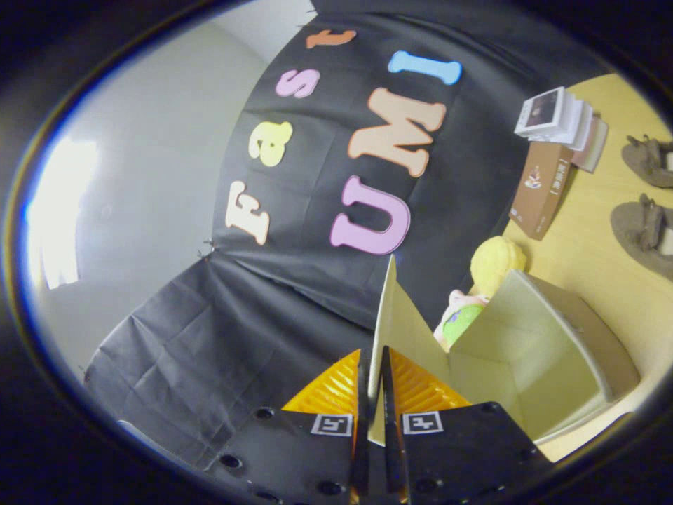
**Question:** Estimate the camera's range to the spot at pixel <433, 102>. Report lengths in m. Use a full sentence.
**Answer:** In camera coordinates, the spot at pixel <433, 102> has a depth of 0.638 metres.

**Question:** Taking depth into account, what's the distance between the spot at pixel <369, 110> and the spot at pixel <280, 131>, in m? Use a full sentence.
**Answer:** The spot at pixel <369, 110> and the spot at pixel <280, 131> are 0.406 metres apart.

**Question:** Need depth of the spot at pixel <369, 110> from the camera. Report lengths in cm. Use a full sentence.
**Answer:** The spot at pixel <369, 110> sits 73.6 centimetres from the camera.

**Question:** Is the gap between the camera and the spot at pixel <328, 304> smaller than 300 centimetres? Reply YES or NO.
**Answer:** YES

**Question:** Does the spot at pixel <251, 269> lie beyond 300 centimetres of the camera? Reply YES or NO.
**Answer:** NO

